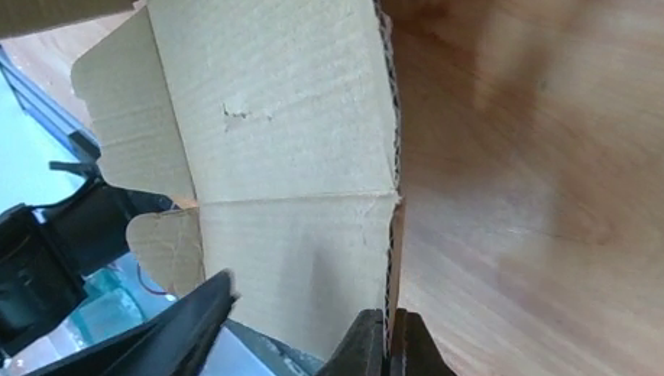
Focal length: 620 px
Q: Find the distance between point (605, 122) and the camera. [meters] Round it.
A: 0.13m
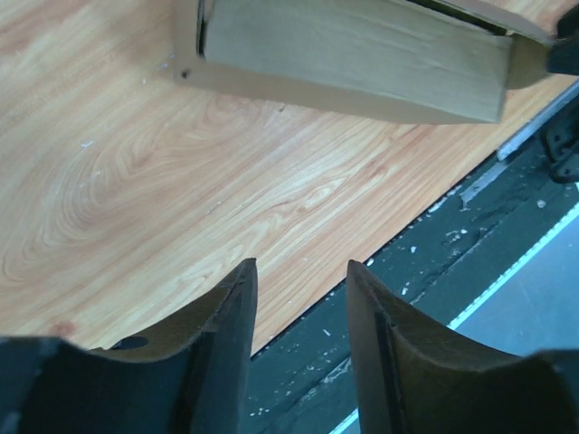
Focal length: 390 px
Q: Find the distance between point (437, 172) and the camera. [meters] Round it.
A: 0.34m
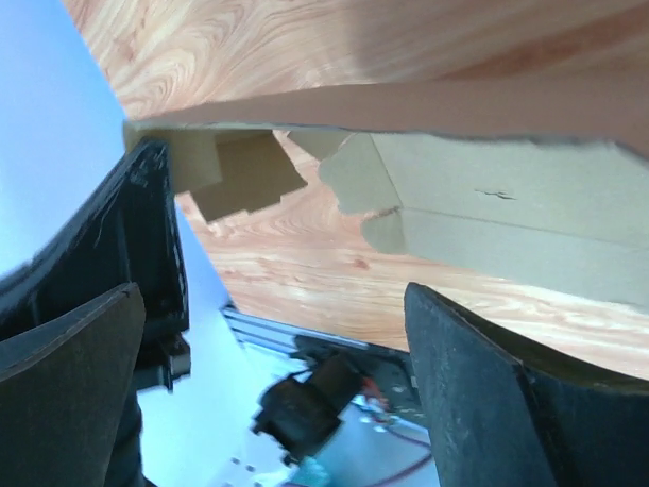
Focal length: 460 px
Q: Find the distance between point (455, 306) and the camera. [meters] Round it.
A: 0.12m
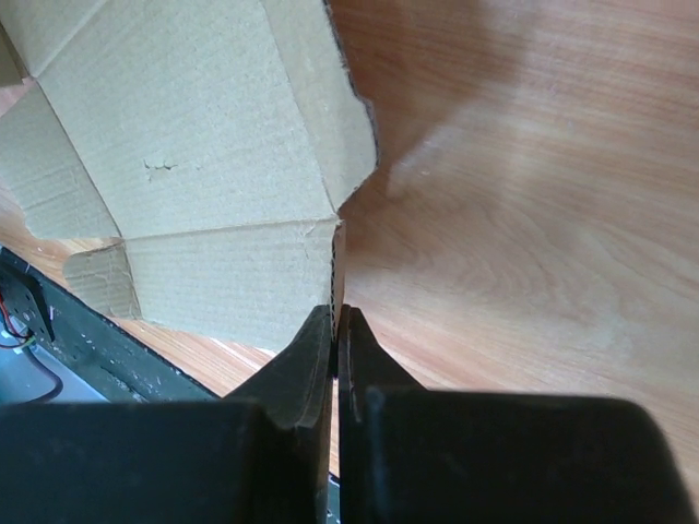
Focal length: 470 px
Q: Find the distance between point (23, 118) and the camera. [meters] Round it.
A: 0.24m
